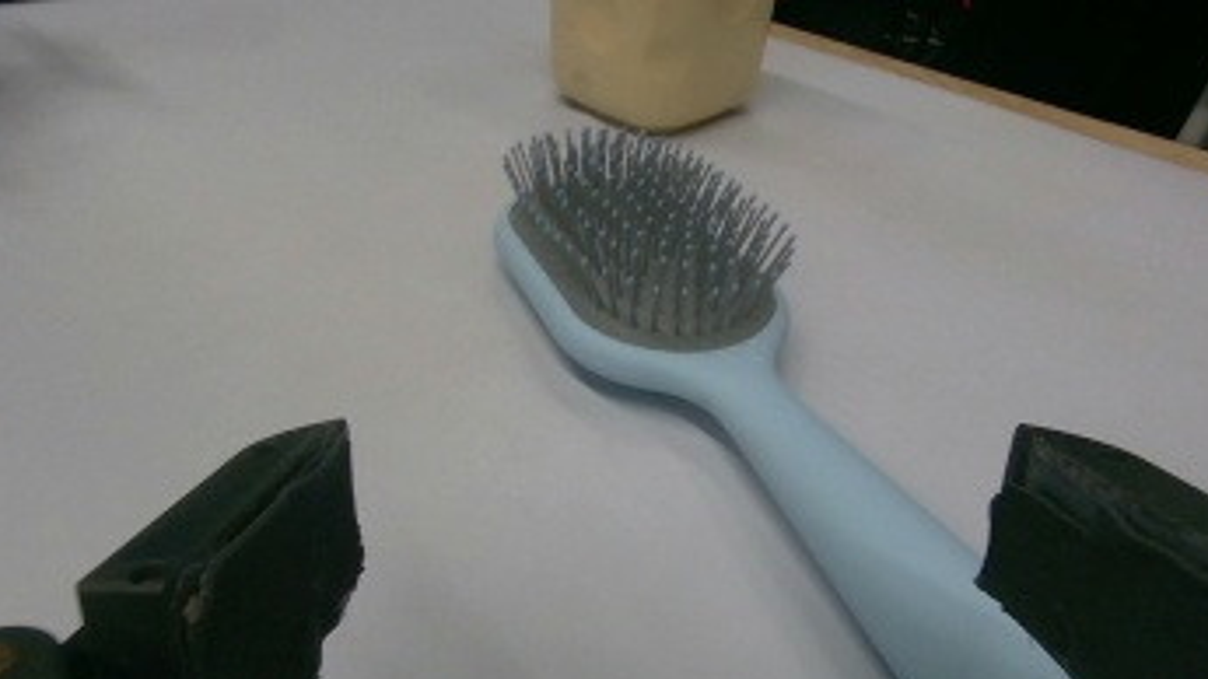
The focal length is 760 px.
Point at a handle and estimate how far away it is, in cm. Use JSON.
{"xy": [978, 677], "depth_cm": 13.1}
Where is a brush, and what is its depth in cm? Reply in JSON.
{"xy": [642, 253], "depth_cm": 21.7}
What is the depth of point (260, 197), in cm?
29.4
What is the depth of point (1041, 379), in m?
0.230
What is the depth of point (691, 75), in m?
0.335
